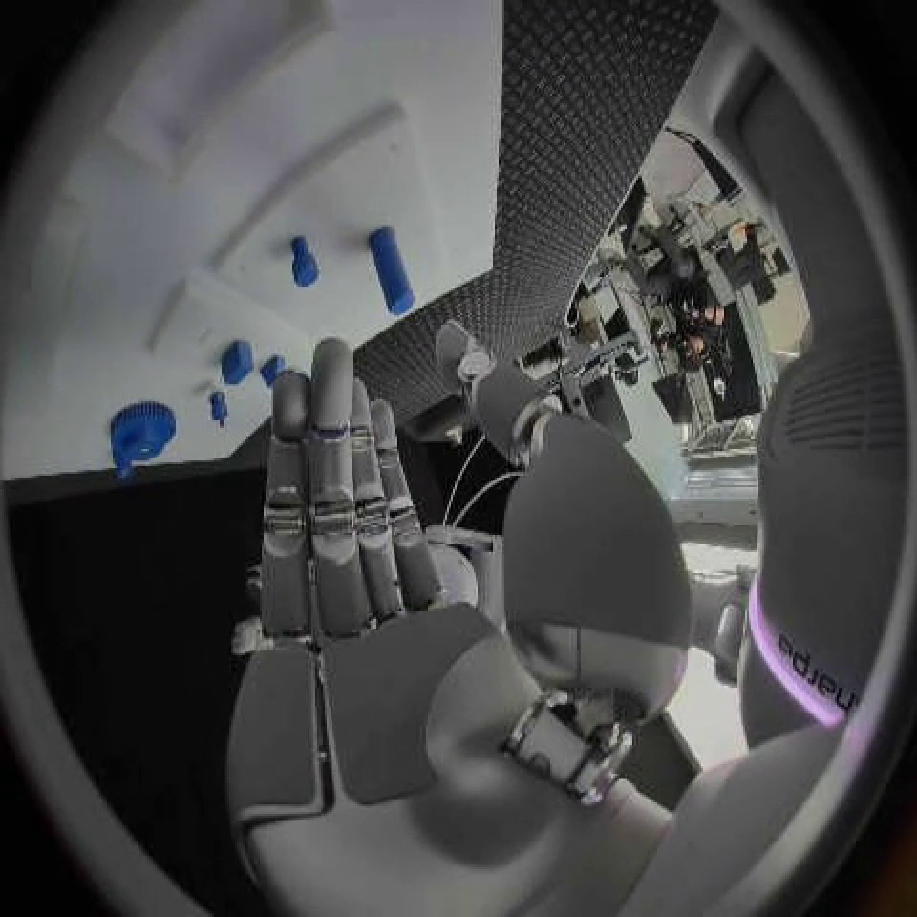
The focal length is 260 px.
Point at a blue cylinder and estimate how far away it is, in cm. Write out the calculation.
Position in the image: (400, 297)
Edges: (379, 230), (403, 313)
Span in the image = sqrt((403 - 379)^2 + (313 - 230)^2) = 86 px
True span: about 4.5 cm
Depth = focal length * true span / span in the image = 260 * 4.5 / 86 = 13.6 cm
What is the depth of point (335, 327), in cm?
18.9
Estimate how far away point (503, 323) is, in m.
0.372
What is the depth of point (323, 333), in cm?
18.8
